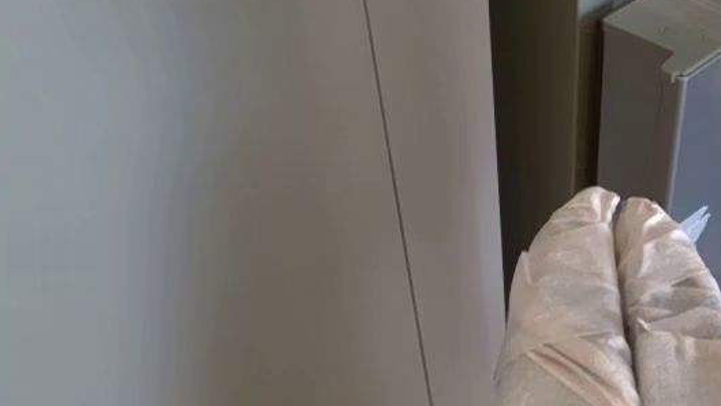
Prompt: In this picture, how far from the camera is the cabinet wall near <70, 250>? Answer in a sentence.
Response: The cabinet wall near <70, 250> lies at roughly 330mm from the camera.

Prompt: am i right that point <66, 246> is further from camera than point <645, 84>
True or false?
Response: false

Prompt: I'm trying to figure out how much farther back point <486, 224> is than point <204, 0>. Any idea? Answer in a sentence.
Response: Point <486, 224> sits deeper in the scene than point <204, 0>, by 174mm.

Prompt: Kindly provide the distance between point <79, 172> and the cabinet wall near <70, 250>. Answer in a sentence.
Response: Point <79, 172> and the cabinet wall near <70, 250> sit about 30mm from each other.

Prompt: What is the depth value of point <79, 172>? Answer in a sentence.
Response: Along the camera's viewing axis, point <79, 172> is 318mm out.

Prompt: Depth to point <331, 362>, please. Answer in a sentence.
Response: Point <331, 362> has a depth from the camera of 456mm.

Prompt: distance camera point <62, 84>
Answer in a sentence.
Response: The camera is separated from point <62, 84> by 298mm.

